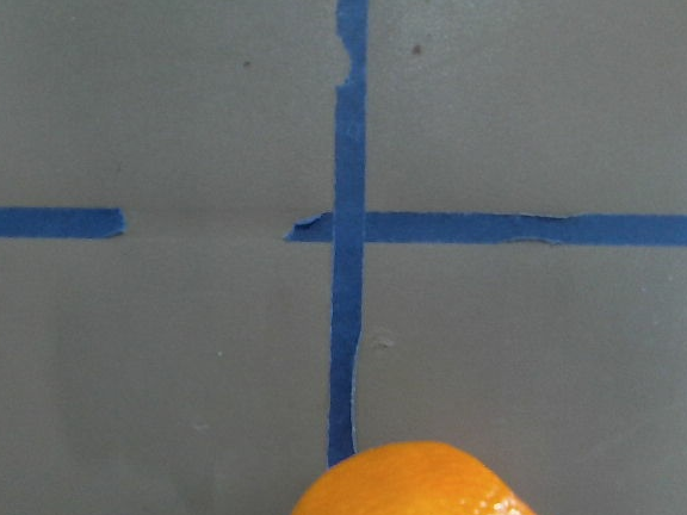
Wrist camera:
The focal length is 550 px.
[INFO] depth reading for the spot at <268, 482>: 18 cm
[INFO] camera-to-spot at <674, 248> distance: 18 cm
[INFO] the spot at <619, 423> distance to camera: 18 cm
[INFO] spatial distance the spot at <674, 248> to the spot at <387, 415>: 11 cm
[INFO] the spot at <387, 415> camera distance: 18 cm
[INFO] est. distance the spot at <552, 438> to the spot at <268, 482>: 9 cm
[INFO] the spot at <552, 438> distance to camera: 18 cm
[INFO] the spot at <255, 188> distance to camera: 18 cm
